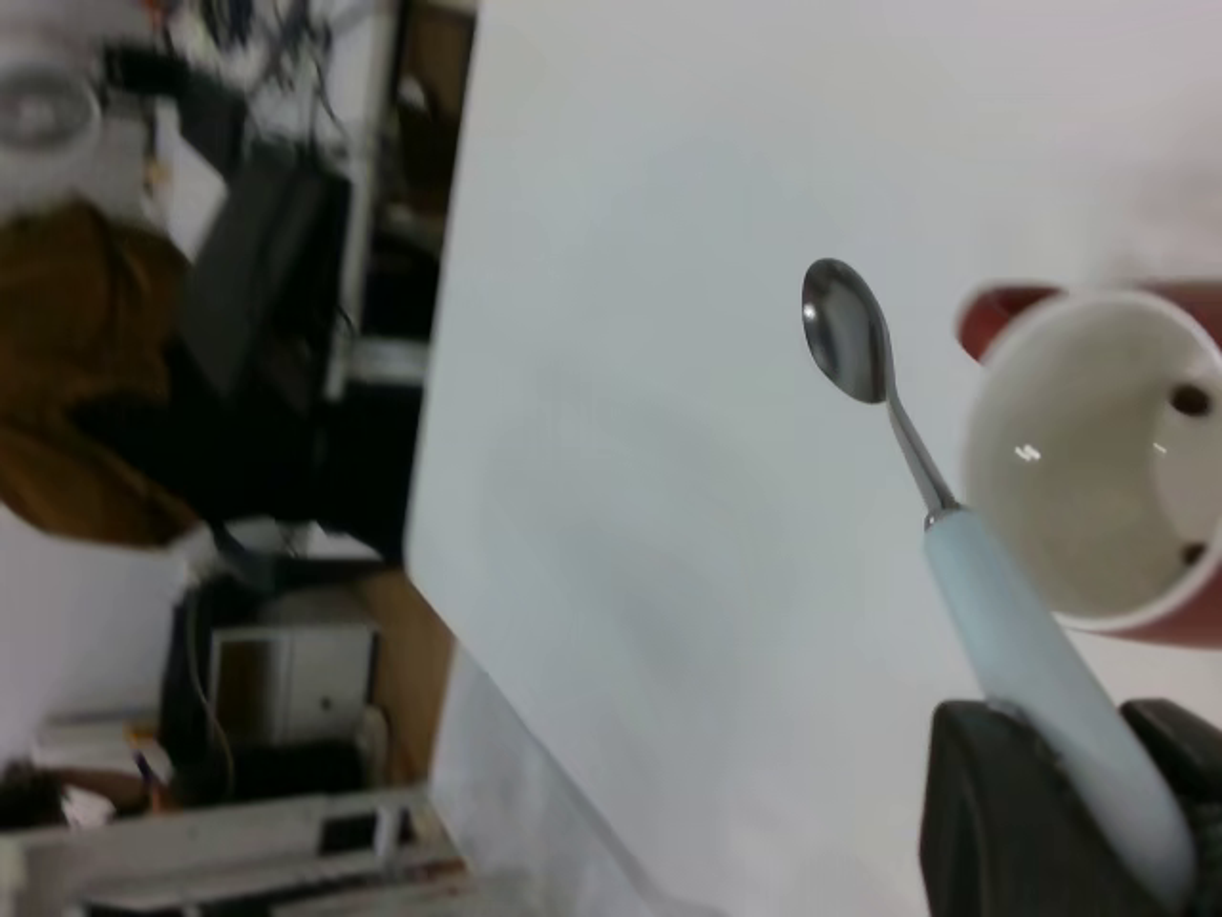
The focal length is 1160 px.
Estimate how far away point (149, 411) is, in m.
2.074
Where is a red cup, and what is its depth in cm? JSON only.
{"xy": [1098, 459], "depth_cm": 30.2}
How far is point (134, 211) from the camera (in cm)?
242.3
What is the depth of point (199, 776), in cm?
287.8
